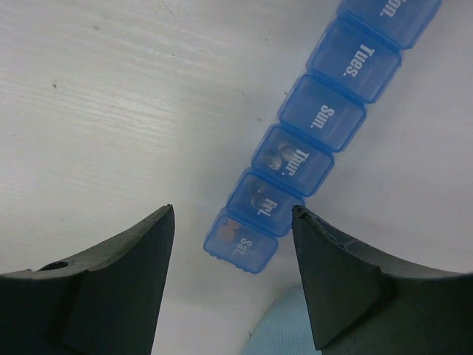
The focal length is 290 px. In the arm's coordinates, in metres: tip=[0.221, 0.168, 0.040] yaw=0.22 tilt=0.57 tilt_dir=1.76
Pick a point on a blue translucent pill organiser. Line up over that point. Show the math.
Blue translucent pill organiser: at (353, 62)
Where the gripper would land: (232, 203)
Offset right in the image ≈ 0.057 m
Offset up in the image ≈ 0.072 m
Image right, in the arm's axes = (cos(yaw), sin(yaw)) = (cos(0.22), sin(0.22)) = (0.976, 0.218)
Image up, in the arm's axes = (-sin(yaw), cos(yaw)) = (-0.218, 0.976)
Move = offset right · image right + offset up · image up = 0.057 · (0.976, 0.218) + 0.072 · (-0.218, 0.976) = (0.040, 0.083) m
Target = tip + move = (0.221, 0.168) + (0.040, 0.083) = (0.261, 0.251) m
Distance to move = √(0.040² + 0.083²) = 0.092 m
Already lined up (within 0.02 m)? 0.092 ≥ 0.02, so no
